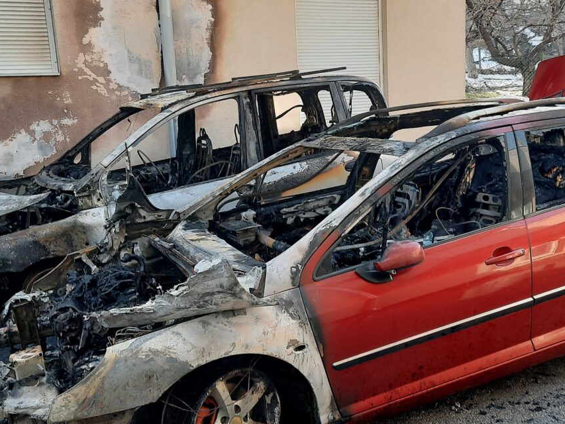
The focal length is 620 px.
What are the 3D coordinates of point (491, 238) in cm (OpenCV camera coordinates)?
(106, 13, 311)

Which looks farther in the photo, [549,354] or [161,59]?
[161,59]

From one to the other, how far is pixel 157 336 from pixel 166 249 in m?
0.90

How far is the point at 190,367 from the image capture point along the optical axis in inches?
103

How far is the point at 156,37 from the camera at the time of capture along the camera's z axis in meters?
7.92

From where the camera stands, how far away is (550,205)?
333 centimetres

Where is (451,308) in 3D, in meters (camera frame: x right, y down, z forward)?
(0.82, 0.47, 3.00)

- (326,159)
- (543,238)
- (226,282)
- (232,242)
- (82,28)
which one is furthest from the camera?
(82,28)

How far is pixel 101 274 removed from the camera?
360 cm

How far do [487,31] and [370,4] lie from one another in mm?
7068

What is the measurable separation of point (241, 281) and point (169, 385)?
21.3 inches

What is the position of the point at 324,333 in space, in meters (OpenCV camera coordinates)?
(0.19, 0.55, 2.81)

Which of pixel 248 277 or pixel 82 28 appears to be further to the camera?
pixel 82 28

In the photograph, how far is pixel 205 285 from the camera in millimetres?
2610

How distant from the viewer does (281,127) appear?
235 inches

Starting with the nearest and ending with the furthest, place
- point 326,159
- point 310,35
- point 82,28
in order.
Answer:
point 326,159
point 82,28
point 310,35

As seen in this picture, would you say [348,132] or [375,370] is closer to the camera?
[375,370]

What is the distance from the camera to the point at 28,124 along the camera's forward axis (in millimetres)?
7359

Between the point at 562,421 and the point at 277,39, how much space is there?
6.70 m

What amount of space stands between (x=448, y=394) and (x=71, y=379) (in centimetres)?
185

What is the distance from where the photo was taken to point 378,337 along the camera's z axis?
2.89 meters

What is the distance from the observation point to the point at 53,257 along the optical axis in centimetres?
465

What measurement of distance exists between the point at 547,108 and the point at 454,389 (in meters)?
1.74
